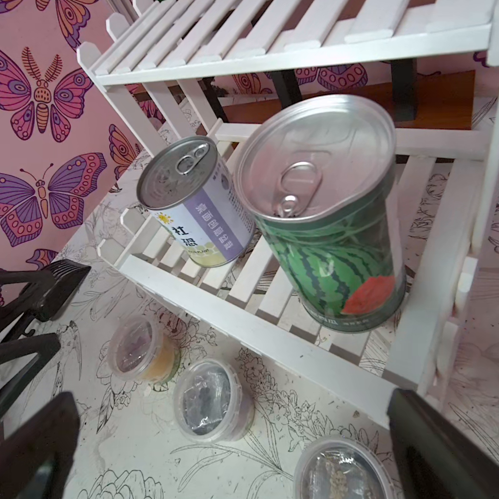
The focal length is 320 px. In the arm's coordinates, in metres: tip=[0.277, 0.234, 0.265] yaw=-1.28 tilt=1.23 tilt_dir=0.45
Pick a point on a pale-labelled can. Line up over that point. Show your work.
Pale-labelled can: pixel (186, 180)
Going straight down, the gripper lands at: (349, 486)
Offset right in the picture ≈ -0.060 m
Offset up in the picture ≈ 0.165 m
Picture right, in the arm's axes = (cos(yaw), sin(yaw)) = (cos(-1.28), sin(-1.28)) = (0.287, -0.958)
Picture up, in the arm's axes = (-sin(yaw), cos(yaw)) = (0.958, 0.287)
Move = offset right × picture right + offset up × picture up = -0.060 × (0.287, -0.958) + 0.165 × (0.958, 0.287) = (0.141, 0.105) m
New position = tip + move = (0.277, 0.234) + (0.141, 0.105) = (0.418, 0.339) m
Distance to move = √(0.141² + 0.105²) = 0.176 m
Lined up before moving (within 0.02 m)? 0.176 ≥ 0.02, so no
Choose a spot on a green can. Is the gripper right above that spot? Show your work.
Green can: pixel (314, 178)
Going straight down, the gripper lands at: (349, 486)
Offset right in the picture ≈ 0.035 m (as if seen from straight overhead; perspective puts the point's pixel left of the landing spot)
Offset up in the picture ≈ 0.087 m
Picture right, in the arm's axes = (cos(yaw), sin(yaw)) = (cos(-1.28), sin(-1.28)) = (0.287, -0.958)
Picture up, in the arm's axes = (-sin(yaw), cos(yaw)) = (0.958, 0.287)
Move = offset right × picture right + offset up × picture up = 0.035 × (0.287, -0.958) + 0.087 × (0.958, 0.287) = (0.093, -0.009) m
New position = tip + move = (0.277, 0.234) + (0.093, -0.009) = (0.370, 0.225) m
Distance to move = √(0.093² + (-0.009)²) = 0.093 m
Lined up (within 0.02 m)? 0.093 ≥ 0.02, so no
